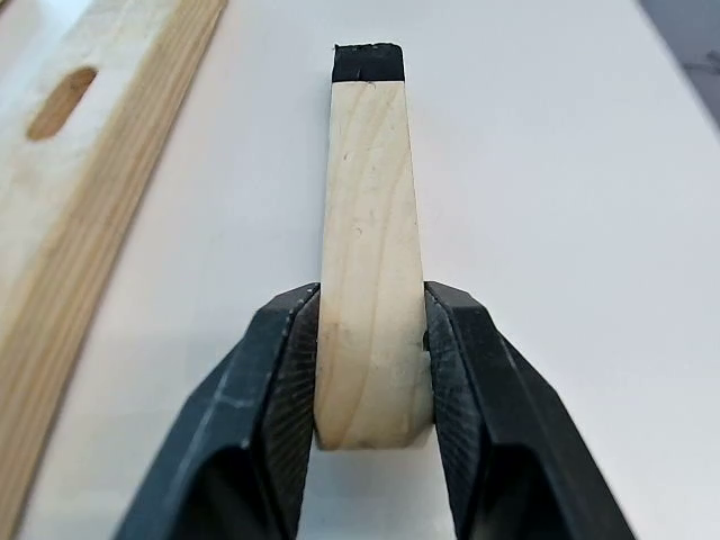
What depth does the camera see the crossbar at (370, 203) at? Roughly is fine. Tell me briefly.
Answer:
Estimated at 0.11 m.
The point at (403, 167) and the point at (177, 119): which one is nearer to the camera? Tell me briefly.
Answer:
The point at (403, 167), I think.
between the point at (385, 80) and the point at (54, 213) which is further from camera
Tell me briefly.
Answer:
Looks like the point at (385, 80).
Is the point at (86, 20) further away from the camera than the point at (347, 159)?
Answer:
yes
